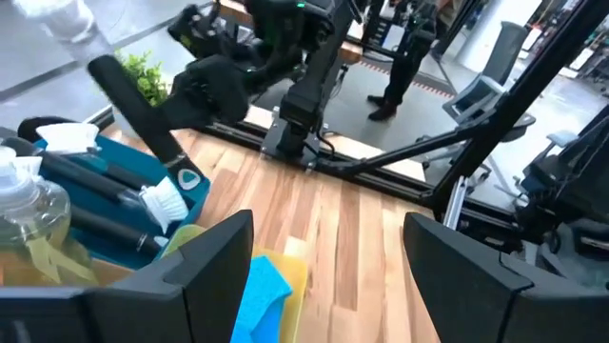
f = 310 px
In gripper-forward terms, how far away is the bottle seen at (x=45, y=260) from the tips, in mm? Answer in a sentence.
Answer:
The bottle seen at (x=45, y=260) lies ahead of the gripper tips, along the gripper axis, by 123 millimeters.
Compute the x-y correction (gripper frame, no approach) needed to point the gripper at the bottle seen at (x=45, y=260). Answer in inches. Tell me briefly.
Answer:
You'd move 9.3 inches left and 4.1 inches down.
